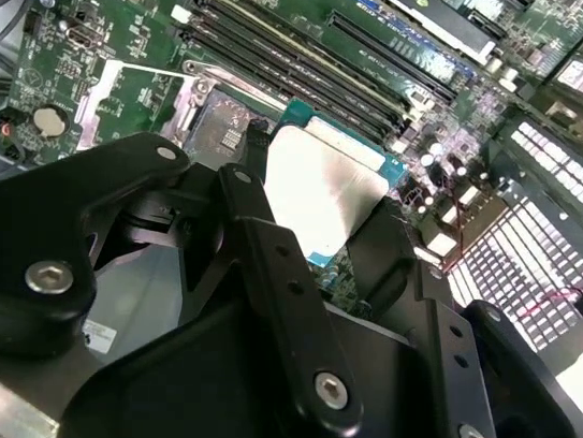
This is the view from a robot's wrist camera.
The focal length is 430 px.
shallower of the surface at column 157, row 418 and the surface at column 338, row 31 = the surface at column 157, row 418
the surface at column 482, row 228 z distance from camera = 11 inches
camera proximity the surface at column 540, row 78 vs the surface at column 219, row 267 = the surface at column 219, row 267
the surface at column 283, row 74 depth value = 10 inches
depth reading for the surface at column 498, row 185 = 11 inches
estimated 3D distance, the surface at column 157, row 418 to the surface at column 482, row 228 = 10 inches
